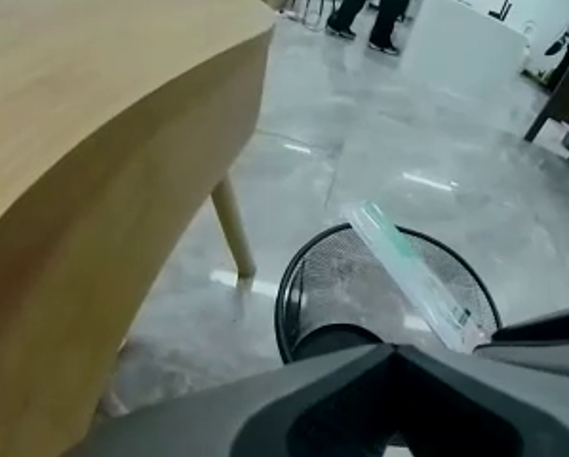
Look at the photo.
range the point at (145, 246) to the point at (366, 218) (millimeters): 176
the point at (210, 200) vs the point at (145, 246) closest: point at (145, 246)
depth margin the point at (392, 101) over the point at (501, 269) (millimeters): 621
depth separation the point at (366, 218) to the point at (347, 96) (millimeters): 931
camera range to the point at (143, 219) (millimeters): 159
the point at (392, 101) to the point at (210, 200) dist (millimeters): 1016
Distance (the point at (347, 96), the point at (143, 219)) (millimeters): 1228
